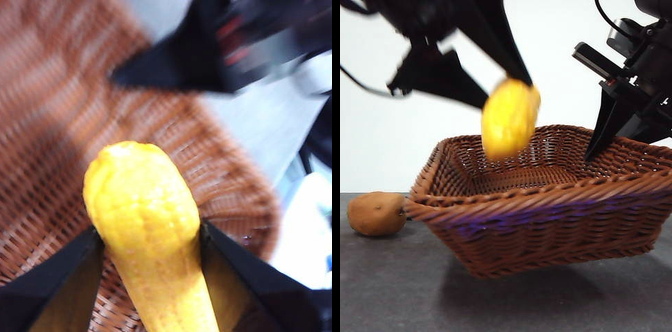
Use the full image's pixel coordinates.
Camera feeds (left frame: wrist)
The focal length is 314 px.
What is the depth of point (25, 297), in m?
0.086
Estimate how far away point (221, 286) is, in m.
0.115
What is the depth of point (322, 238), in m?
0.405
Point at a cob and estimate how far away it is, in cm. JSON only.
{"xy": [143, 208], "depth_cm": 11.5}
